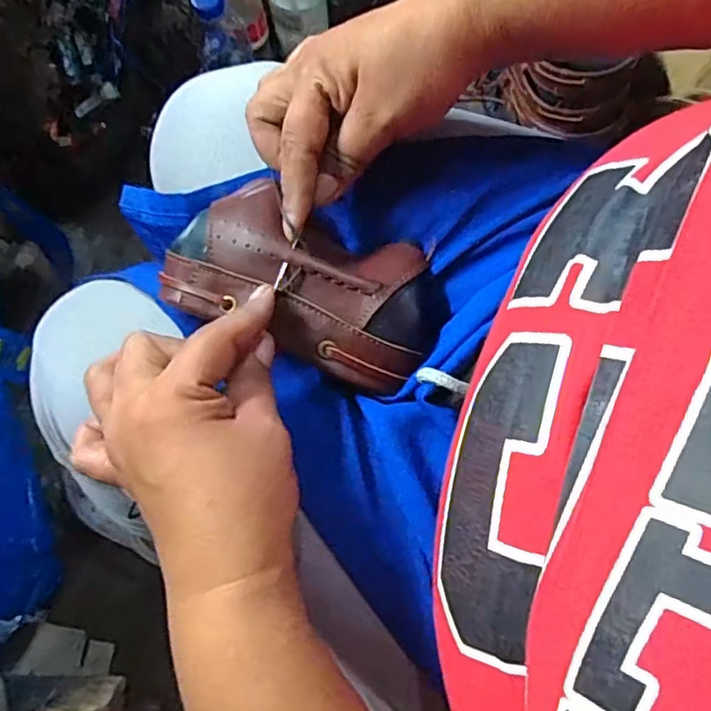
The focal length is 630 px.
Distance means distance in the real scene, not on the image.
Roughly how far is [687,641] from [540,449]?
8.3cm

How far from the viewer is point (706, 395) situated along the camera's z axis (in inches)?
5.65

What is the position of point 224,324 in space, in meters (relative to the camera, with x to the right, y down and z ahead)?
(-0.058, -0.014, 0.276)

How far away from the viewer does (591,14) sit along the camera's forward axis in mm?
272

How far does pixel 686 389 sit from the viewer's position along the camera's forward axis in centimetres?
14.7

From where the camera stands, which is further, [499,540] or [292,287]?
[292,287]

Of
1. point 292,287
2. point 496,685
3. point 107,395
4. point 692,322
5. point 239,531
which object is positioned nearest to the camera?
point 692,322

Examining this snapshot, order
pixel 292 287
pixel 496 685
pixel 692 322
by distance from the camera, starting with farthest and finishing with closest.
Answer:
pixel 292 287 → pixel 496 685 → pixel 692 322

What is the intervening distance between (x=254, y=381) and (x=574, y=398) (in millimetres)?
138

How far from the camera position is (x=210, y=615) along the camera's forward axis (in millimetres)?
228

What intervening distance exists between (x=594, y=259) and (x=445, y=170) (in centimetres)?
15.1

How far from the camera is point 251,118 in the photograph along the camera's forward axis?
32.1 centimetres

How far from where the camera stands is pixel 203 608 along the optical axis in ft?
0.76

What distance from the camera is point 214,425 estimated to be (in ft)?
0.81

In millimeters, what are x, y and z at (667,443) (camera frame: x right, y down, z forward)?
(73, 21, 146)

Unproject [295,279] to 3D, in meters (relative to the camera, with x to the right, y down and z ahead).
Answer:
(-0.029, -0.037, 0.306)

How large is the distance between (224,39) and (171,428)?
0.62m

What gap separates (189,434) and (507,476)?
0.12m

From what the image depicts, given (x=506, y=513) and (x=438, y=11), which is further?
(x=438, y=11)

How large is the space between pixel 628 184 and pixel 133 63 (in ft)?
2.38

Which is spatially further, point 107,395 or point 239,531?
point 107,395

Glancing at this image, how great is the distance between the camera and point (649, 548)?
0.461 ft

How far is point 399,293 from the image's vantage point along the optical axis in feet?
1.04
